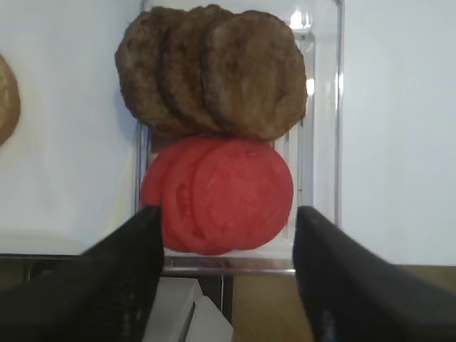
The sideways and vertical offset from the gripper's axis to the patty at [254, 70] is 0.7 inches right and 1.5 inches up.
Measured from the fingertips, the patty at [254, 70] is 5.3 inches away.
